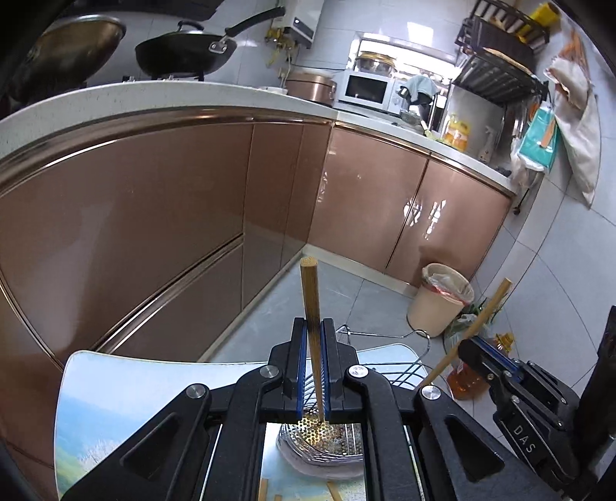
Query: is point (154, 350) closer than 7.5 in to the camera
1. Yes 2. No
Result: 2
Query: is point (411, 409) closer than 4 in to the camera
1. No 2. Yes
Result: 2
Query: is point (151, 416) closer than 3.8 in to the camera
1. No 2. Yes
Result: 1
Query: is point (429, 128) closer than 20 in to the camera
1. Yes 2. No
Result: 2
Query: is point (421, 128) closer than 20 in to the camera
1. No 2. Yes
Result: 1
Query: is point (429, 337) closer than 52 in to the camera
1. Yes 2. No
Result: 1
